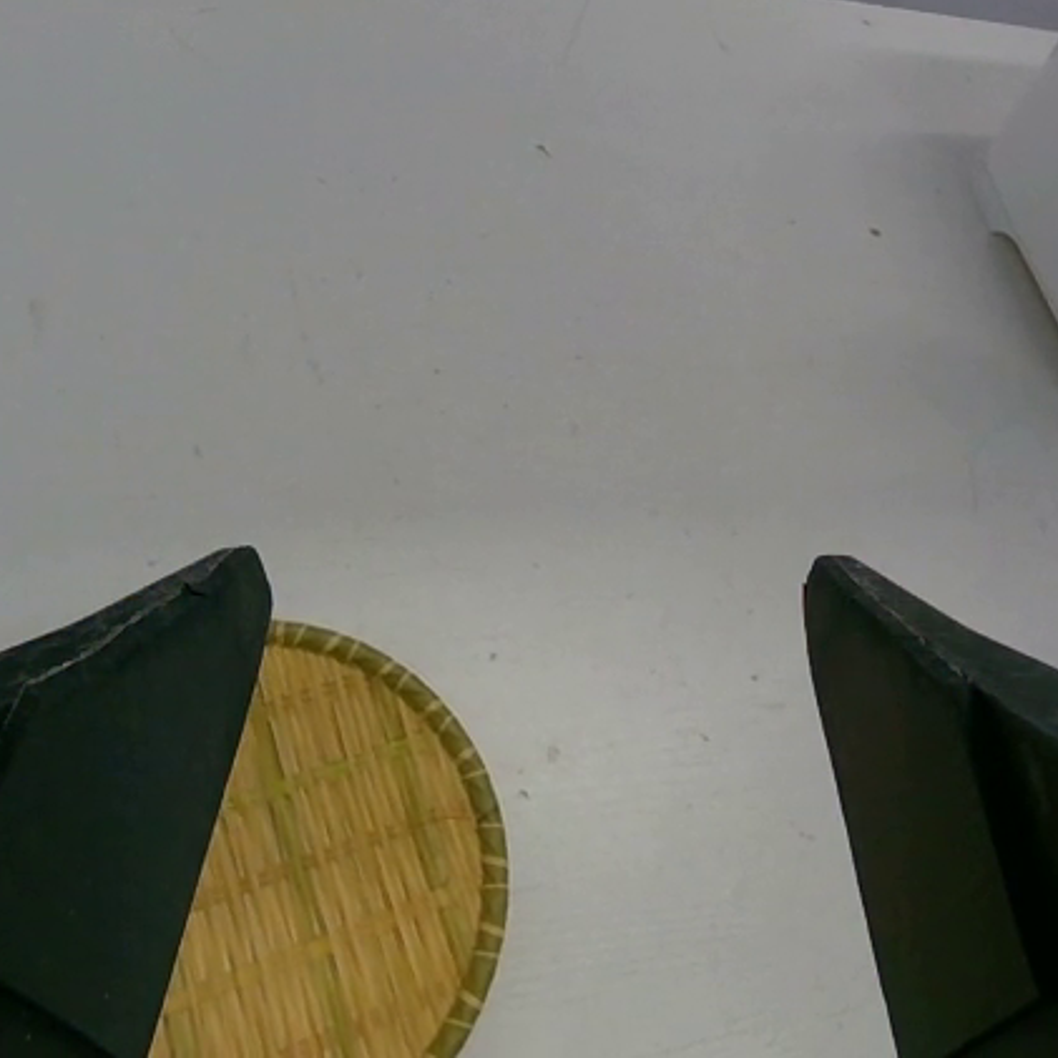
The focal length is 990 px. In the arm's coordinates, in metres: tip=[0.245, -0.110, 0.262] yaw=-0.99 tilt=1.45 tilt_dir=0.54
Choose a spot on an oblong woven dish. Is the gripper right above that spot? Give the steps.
Oblong woven dish: pixel (348, 918)
Spot straight below the gripper: (352, 855)
Error right in the picture: about 0.001 m
Error up in the picture: about -0.021 m
Picture right, in the arm's axes = (cos(yaw), sin(yaw)) = (cos(-0.99), sin(-0.99)) = (0.549, -0.836)
Picture up, in the arm's axes = (-sin(yaw), cos(yaw)) = (0.836, 0.549)
Move = error right * picture right + error up * picture up = 0.001 * (0.549, -0.836) + (-0.021) * (0.836, 0.549) = (-0.017, -0.012) m
Goal = tip + move = (0.245, -0.110) + (-0.017, -0.012) = (0.228, -0.122) m
Length of the move = sqrt((-0.017)^2 + (-0.012)^2) = 0.021 m
Lined up (within 0.02 m)? 0.021 >= 0.02, so no
